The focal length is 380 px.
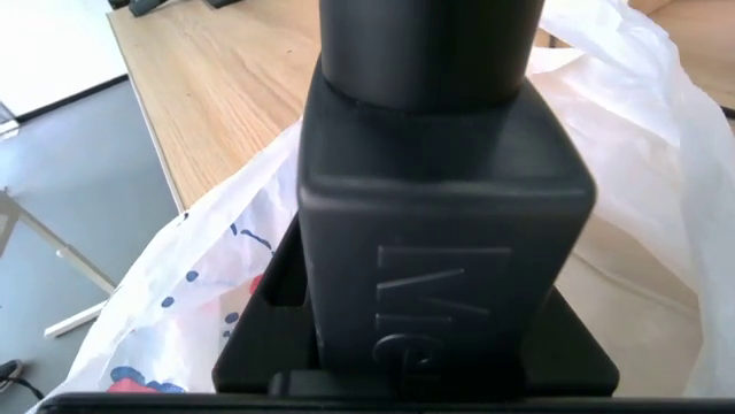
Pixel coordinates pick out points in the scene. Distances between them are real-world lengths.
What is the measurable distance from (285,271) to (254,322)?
0.014m

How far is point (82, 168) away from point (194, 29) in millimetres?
2196

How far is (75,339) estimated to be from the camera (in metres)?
1.419

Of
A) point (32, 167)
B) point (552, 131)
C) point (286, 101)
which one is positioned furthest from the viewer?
point (32, 167)

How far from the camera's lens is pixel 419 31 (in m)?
0.049

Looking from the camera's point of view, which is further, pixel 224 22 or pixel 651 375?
pixel 224 22

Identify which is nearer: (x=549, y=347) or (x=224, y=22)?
(x=549, y=347)

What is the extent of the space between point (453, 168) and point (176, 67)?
58.9 cm

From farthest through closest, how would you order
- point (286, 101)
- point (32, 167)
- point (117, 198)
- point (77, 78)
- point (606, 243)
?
point (77, 78) > point (32, 167) > point (117, 198) > point (286, 101) > point (606, 243)

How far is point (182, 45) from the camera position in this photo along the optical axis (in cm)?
59.7

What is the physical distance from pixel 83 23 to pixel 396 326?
3955mm

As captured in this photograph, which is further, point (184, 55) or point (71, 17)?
point (71, 17)

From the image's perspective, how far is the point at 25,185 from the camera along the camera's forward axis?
226.9 cm

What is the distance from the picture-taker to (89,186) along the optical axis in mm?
2119

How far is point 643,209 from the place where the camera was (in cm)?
19.2

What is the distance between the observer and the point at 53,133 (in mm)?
2756

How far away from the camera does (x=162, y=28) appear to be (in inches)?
27.14

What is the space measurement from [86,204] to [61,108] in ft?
5.601

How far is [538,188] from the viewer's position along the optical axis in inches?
1.90

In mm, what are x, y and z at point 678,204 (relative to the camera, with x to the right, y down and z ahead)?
(150, -1, 180)

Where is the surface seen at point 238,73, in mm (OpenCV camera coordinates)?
(-163, -170, 477)

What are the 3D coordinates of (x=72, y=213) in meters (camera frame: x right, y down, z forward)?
(-1.543, 0.033, 1.960)

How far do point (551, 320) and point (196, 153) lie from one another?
1.150 ft
